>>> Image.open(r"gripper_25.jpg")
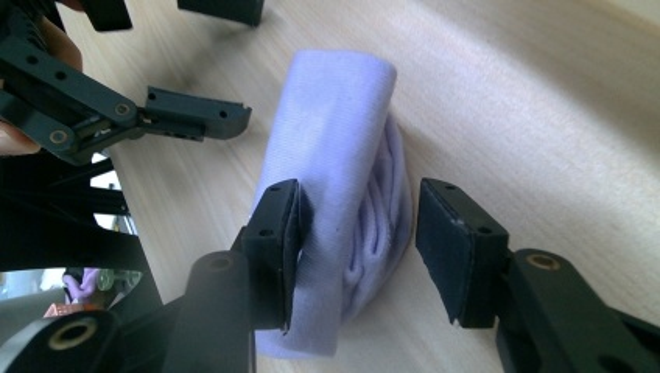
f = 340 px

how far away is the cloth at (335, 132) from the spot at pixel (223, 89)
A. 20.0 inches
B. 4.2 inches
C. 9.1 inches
B
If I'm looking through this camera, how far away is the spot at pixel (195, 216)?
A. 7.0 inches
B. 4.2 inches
A
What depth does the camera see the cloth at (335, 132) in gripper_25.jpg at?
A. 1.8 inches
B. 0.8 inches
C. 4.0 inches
C
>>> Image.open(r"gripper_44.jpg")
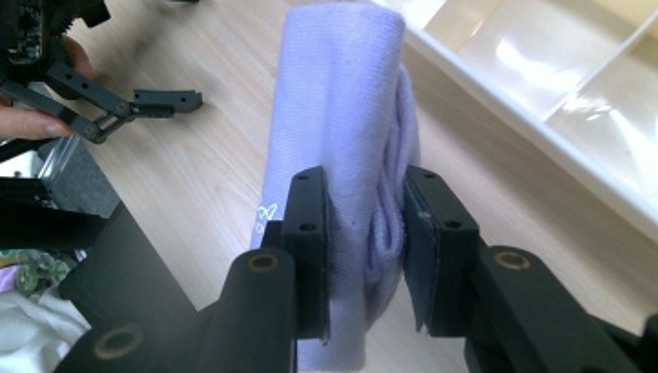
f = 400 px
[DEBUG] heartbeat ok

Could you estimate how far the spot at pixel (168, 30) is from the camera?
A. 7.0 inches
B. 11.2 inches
B
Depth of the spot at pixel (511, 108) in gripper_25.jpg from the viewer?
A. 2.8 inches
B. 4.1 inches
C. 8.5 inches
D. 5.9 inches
B
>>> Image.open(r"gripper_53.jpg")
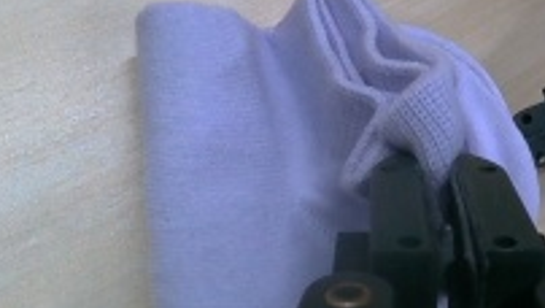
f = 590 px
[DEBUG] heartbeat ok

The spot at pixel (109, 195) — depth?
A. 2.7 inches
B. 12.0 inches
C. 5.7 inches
C
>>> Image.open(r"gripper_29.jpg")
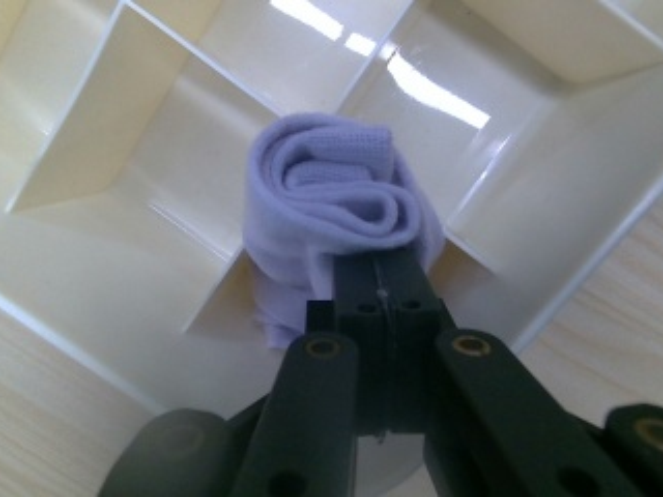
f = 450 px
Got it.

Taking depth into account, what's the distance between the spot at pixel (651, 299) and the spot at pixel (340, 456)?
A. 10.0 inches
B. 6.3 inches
B
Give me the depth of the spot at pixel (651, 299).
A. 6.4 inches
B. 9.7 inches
A
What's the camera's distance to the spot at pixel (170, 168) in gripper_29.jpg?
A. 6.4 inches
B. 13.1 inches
A
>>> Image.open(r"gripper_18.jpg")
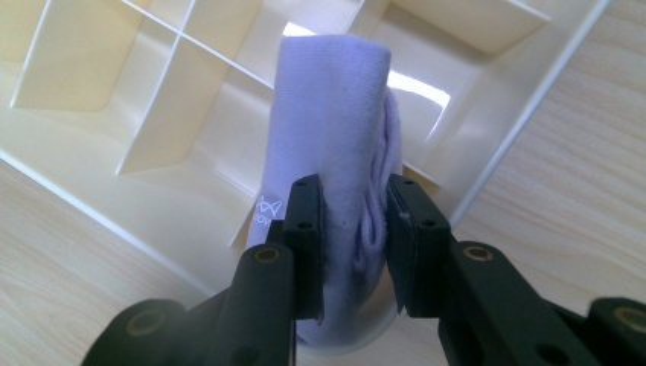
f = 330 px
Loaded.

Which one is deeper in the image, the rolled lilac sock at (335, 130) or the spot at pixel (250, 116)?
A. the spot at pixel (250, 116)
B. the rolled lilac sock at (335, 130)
A
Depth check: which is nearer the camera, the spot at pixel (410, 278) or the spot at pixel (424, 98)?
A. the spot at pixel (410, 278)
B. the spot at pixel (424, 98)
A
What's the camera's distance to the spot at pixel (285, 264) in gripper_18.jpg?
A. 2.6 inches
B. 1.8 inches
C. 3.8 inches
A
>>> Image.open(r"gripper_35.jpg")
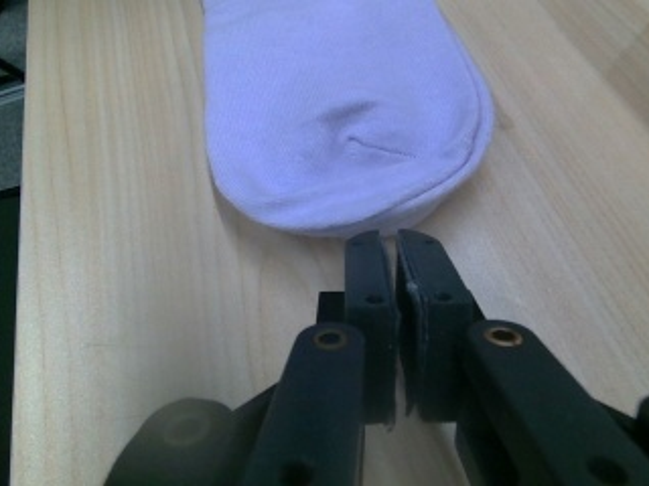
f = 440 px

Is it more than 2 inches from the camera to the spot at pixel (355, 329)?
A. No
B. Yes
B
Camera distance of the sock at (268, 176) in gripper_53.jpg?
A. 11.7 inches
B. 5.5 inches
B
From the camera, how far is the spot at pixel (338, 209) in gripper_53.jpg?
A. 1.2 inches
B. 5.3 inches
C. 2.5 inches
B
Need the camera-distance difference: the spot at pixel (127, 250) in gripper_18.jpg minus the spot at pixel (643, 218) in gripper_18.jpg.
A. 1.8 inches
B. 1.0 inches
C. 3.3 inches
A
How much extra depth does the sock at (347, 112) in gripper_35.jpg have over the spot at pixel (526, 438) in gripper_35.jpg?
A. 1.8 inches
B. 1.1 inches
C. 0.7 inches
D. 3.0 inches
D
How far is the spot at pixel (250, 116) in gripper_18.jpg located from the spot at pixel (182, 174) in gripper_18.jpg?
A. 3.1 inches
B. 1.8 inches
B
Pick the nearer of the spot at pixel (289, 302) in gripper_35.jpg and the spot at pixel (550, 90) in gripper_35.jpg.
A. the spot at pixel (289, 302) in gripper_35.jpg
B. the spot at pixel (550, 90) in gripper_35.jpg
A
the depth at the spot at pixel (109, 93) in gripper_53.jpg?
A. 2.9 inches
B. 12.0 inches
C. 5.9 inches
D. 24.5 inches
C
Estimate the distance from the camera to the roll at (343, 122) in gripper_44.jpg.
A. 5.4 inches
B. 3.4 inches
B
